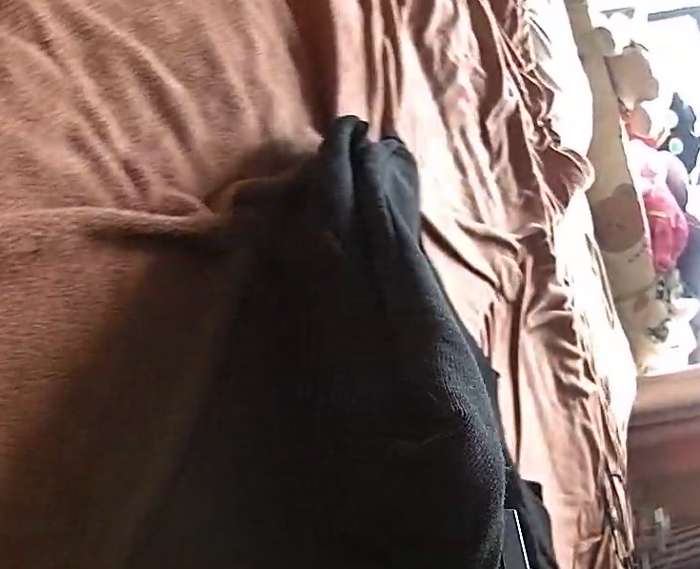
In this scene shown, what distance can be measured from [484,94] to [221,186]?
1.737ft

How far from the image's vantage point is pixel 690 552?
1.595 meters

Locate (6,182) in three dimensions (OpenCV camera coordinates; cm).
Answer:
(-10.0, -3.2, 14.8)

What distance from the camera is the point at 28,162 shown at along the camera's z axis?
0.156 metres

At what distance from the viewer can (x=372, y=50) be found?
0.439m

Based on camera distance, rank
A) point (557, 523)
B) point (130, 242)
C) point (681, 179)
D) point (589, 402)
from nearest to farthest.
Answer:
point (130, 242) < point (557, 523) < point (589, 402) < point (681, 179)

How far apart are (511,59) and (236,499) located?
0.862m

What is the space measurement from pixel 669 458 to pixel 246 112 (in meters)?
1.899

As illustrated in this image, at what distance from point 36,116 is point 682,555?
2110 millimetres

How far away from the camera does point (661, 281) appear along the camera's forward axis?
5.518 ft

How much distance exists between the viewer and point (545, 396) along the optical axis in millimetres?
714

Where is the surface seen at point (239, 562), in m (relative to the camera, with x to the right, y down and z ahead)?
(-0.038, 0.086, 0.170)

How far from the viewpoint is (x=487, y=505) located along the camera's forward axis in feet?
0.311

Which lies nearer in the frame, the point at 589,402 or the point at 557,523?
the point at 557,523

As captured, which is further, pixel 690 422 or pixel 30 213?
pixel 690 422

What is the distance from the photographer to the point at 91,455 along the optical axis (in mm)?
154

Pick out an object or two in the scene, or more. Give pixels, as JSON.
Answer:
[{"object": "black garment", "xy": [370, 332]}]

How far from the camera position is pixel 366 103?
1.349ft
